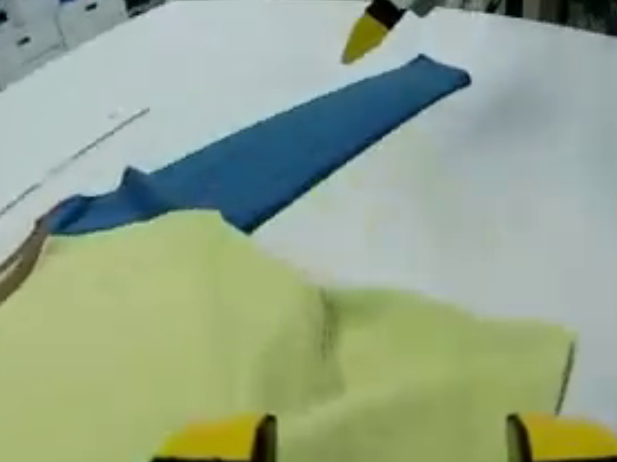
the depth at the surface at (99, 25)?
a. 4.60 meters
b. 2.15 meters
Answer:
b
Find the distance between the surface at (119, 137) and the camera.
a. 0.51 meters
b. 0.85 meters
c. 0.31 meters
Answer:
a
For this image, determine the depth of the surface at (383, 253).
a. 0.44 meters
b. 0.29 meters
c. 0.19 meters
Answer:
b
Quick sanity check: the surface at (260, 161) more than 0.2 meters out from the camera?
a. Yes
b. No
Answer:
a
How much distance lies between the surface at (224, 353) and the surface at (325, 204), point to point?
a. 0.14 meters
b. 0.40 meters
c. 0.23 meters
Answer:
a
